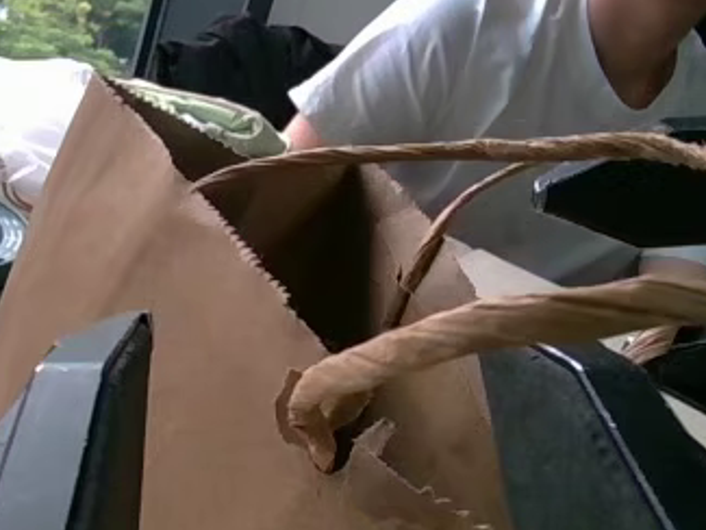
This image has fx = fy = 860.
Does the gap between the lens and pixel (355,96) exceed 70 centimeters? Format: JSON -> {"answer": true}
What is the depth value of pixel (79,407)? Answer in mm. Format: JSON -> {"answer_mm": 72}
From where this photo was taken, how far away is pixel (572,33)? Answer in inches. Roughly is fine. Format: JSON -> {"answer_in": 35}
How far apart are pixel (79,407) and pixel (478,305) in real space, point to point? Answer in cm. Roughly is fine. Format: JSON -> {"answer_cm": 4}
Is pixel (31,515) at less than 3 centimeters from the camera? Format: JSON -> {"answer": false}
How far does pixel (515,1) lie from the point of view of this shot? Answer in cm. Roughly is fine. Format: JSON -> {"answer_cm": 88}
